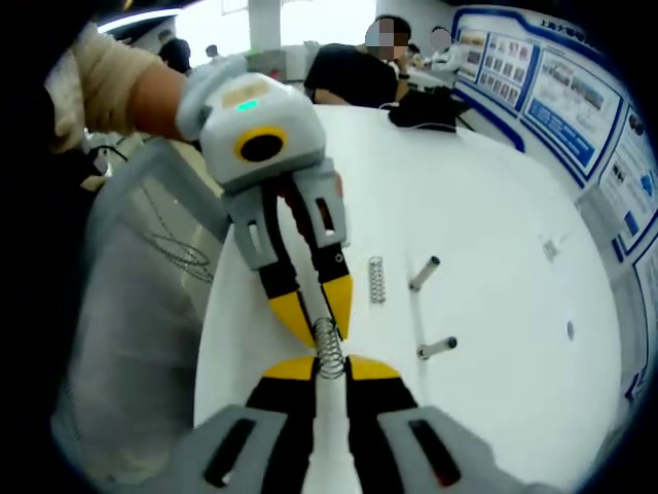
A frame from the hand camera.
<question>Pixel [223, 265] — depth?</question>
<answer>Approx. 24.4 centimeters.</answer>
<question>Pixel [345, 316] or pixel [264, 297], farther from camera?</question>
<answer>Pixel [264, 297].</answer>
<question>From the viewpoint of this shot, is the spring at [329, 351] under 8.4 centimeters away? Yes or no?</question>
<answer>No.</answer>
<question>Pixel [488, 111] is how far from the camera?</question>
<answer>Approx. 192.1 centimeters.</answer>
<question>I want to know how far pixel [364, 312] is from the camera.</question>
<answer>Approx. 22.3 centimeters.</answer>
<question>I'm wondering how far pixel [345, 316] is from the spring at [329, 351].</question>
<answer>Approx. 2.8 centimeters.</answer>
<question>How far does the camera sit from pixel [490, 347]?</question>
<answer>Approx. 19.7 centimeters.</answer>
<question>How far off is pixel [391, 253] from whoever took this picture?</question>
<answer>Approx. 26.5 centimeters.</answer>
